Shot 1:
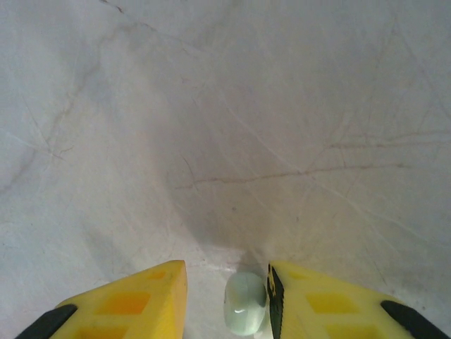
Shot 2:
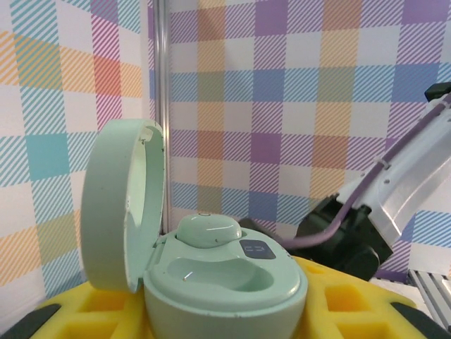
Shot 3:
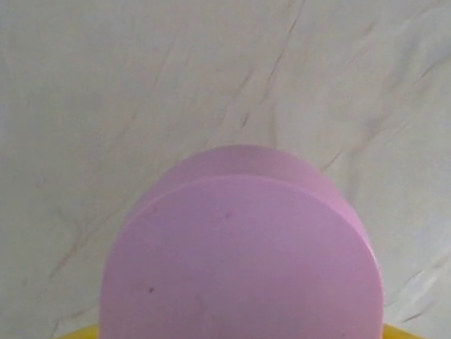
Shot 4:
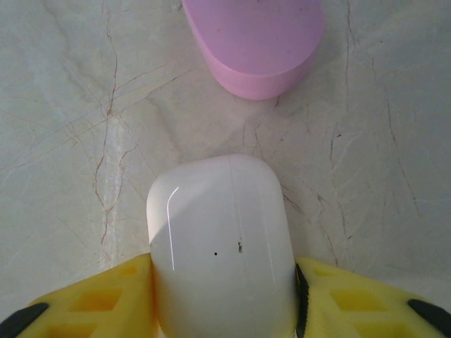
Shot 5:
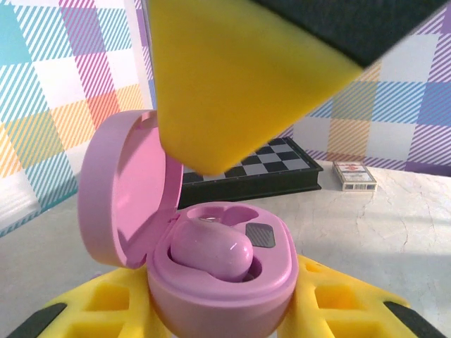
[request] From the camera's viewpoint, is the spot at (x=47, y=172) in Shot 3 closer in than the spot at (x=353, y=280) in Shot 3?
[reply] no
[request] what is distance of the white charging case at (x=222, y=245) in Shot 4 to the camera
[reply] 7.9 cm
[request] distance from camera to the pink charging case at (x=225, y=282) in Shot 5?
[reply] 6.0 cm
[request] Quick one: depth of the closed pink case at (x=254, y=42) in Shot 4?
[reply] 8.6 cm
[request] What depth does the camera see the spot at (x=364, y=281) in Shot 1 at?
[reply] 8.5 cm
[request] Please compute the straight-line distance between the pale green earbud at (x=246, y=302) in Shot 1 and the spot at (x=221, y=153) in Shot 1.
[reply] 5.0 cm
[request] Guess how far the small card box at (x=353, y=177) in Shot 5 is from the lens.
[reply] 52.0 cm
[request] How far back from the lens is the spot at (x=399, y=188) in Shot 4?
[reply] 9.8 cm
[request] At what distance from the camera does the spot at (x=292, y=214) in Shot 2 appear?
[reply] 81.1 cm
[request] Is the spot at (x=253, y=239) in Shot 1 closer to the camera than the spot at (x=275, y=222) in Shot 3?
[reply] no
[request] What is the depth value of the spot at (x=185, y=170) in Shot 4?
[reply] 8.8 cm
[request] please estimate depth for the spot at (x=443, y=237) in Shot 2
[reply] 68.0 cm
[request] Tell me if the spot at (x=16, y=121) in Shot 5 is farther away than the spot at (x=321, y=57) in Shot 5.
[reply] yes
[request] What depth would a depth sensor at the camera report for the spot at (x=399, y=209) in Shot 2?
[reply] 26.9 cm
